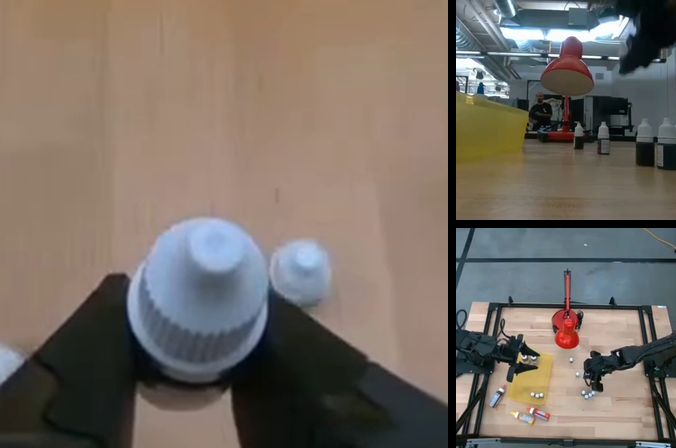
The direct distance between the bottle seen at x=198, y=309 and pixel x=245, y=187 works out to 0.16 m.
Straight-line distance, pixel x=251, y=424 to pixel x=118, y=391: 0.03 m.
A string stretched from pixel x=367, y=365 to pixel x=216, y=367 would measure 0.02 m.
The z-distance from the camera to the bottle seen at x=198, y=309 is 0.07 m.
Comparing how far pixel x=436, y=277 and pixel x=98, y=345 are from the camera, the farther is pixel x=436, y=277.
